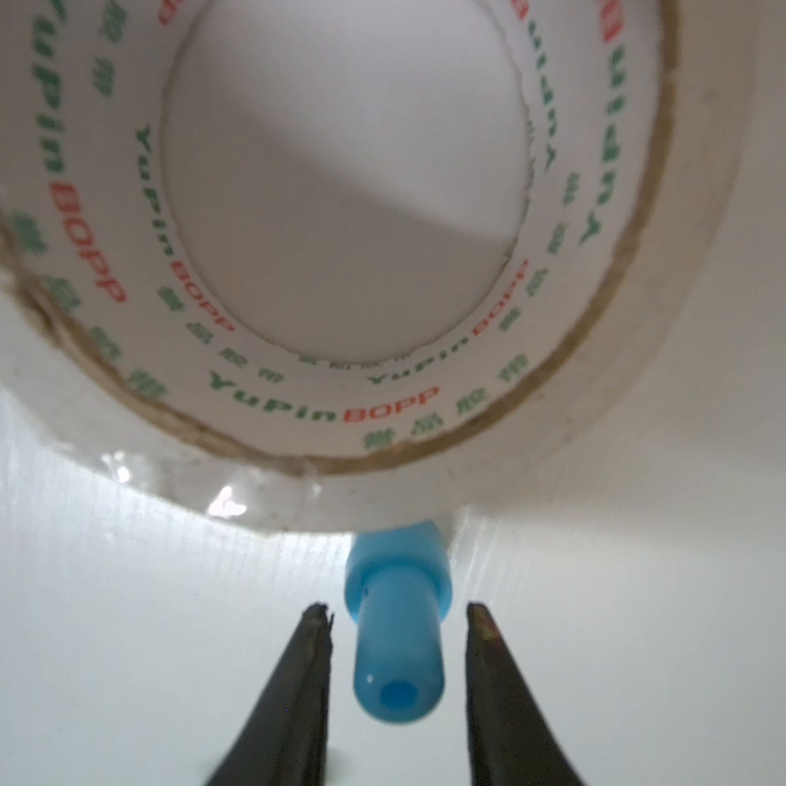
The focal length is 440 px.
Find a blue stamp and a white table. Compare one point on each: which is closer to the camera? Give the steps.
Blue stamp: pixel (395, 638), depth ≈ 8.1 cm
White table: pixel (779, 545), depth ≈ 12.4 cm
Compare the depths: 8.1 < 12.4
Closer: blue stamp
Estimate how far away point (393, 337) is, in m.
0.10
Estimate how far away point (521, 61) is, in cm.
8.4
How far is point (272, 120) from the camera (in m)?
0.09
